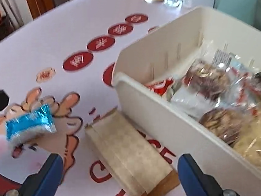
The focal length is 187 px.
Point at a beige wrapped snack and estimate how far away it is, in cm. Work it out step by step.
Position in the image: (130, 158)
Edge pixels: (110, 173), (148, 142)
Span in the image = √((148 - 110)² + (173 - 142)²) = 49 px
Actual span ≈ 5.7 cm
Depth = focal length · actual span / span in the image = 187 · 5.7 / 49 = 21.8 cm
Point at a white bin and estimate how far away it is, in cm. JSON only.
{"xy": [168, 122], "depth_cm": 17.1}
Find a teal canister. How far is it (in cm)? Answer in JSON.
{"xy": [238, 1], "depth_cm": 31.6}
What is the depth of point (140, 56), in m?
0.232
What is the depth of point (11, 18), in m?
1.175
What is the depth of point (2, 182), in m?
0.203
